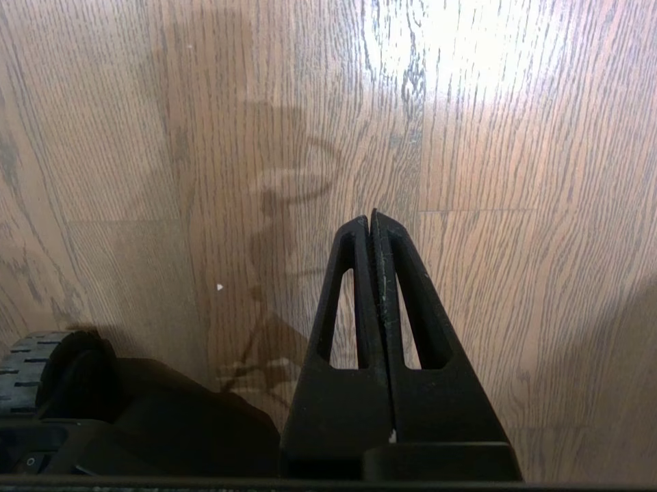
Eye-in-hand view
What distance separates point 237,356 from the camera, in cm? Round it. Roughly 54 centimetres.
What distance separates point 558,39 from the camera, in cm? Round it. Roughly 40 centimetres.
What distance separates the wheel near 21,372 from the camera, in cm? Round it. Roughly 43 centimetres.
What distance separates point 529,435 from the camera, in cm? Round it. Roughly 59 centimetres.
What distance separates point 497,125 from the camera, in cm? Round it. Roughly 43 centimetres.
